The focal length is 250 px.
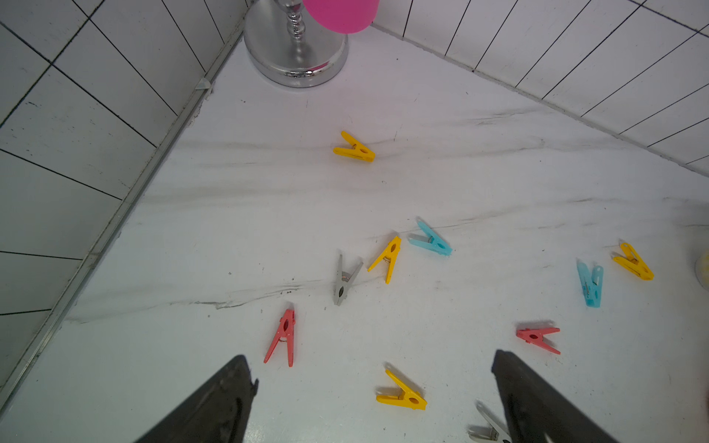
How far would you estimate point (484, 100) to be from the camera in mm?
399

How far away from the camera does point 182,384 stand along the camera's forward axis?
10.26 inches

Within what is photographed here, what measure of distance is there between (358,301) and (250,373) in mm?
218

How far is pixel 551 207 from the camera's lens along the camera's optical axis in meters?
0.372

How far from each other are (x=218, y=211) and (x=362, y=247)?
18.2 cm

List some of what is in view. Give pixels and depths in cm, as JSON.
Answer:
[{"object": "yellow clip", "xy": [403, 393], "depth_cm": 28.3}, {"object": "silver stand", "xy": [295, 57], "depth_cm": 35.2}]

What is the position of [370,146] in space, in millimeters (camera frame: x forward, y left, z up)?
(354, -9, 100)

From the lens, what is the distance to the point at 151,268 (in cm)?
28.1

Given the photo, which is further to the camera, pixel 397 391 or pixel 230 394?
pixel 397 391

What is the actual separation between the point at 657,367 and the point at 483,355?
0.254 metres

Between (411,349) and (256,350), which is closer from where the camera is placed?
(256,350)

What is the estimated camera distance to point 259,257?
0.983 ft

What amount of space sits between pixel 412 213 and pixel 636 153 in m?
0.412

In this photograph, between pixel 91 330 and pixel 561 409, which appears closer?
pixel 561 409

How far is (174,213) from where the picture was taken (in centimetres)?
29.8

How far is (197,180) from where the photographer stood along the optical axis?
310 mm

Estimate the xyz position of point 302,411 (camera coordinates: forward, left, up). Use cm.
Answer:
(26.9, 6.7, -19.2)

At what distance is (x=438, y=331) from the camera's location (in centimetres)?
30.8
